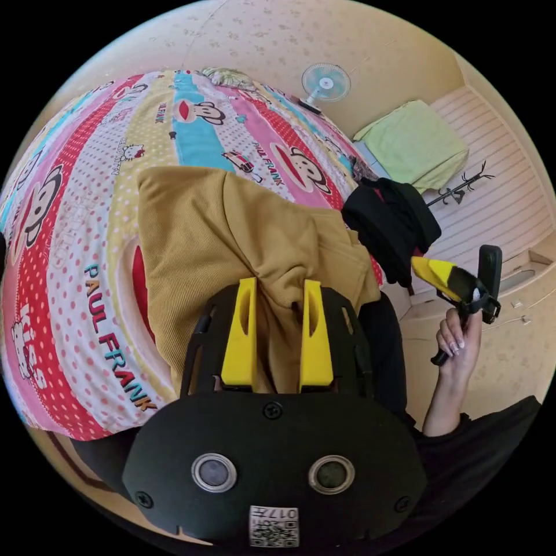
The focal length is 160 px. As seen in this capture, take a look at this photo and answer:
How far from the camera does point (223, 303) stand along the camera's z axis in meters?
0.096

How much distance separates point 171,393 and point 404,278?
22.07 inches

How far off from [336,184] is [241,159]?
0.300 meters

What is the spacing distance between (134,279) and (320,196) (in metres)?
0.391

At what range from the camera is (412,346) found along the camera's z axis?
2.900ft

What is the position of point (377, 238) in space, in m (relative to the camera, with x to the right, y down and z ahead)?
(0.245, -0.115, 0.360)

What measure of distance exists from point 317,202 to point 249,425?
387mm

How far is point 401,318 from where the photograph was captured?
152.1cm

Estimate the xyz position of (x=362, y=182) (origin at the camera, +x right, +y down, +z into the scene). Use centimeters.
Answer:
(32.3, -40.0, 52.1)

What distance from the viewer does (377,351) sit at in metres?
0.315

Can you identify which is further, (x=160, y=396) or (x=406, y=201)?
(x=406, y=201)

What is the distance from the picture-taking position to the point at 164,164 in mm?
177

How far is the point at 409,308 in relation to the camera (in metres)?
1.743

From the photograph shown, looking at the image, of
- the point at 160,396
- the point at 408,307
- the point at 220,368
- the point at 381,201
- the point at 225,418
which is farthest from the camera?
the point at 408,307

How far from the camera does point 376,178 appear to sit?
636mm

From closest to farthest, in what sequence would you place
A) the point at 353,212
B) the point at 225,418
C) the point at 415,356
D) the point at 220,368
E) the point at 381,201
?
the point at 225,418, the point at 220,368, the point at 353,212, the point at 381,201, the point at 415,356

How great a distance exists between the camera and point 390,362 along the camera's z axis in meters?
0.299

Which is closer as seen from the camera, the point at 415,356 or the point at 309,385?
the point at 309,385

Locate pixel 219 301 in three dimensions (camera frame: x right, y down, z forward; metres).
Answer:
(-0.038, 0.011, 0.097)

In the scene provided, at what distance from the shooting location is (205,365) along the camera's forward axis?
6.5cm

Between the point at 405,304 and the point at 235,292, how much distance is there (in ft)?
7.516

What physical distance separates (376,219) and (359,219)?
54mm

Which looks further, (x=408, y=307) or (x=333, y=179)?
(x=408, y=307)
